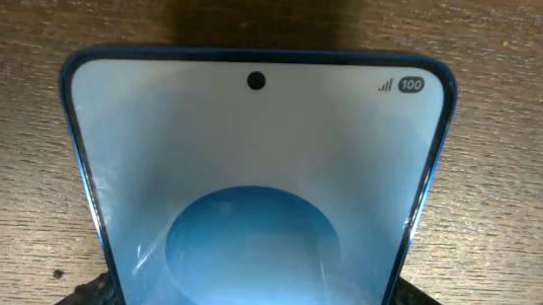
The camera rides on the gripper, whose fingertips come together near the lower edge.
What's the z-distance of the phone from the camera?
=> 6.8 cm from the camera.
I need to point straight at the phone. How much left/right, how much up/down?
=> 0.0 cm right and 4.7 cm up in the gripper frame.
